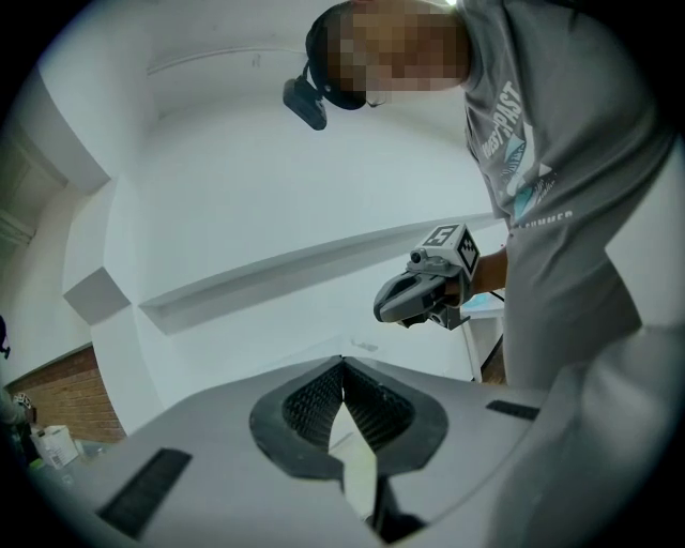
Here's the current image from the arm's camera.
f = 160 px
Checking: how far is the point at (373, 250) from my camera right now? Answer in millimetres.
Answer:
770
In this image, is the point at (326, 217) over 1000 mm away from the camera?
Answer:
no
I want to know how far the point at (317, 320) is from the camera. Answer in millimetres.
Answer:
660
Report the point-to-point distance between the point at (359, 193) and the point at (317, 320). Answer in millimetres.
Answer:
576
